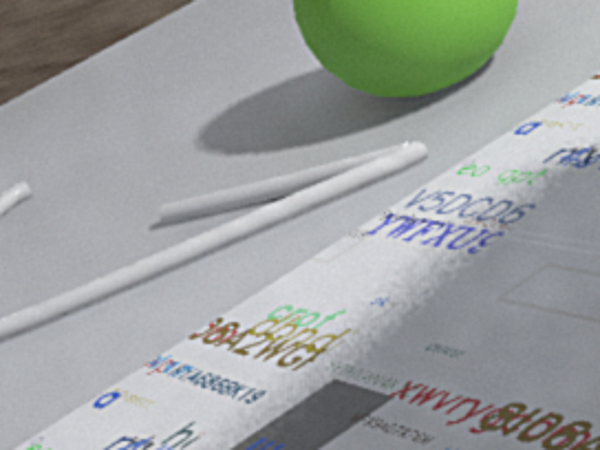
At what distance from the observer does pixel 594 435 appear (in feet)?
1.43

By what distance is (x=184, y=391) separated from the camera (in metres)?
0.55

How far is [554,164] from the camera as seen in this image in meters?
0.59

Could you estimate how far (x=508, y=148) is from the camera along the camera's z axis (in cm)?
61.4

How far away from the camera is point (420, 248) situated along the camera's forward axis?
1.873ft

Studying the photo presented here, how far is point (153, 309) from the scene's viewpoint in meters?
0.61

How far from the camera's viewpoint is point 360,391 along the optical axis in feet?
1.65
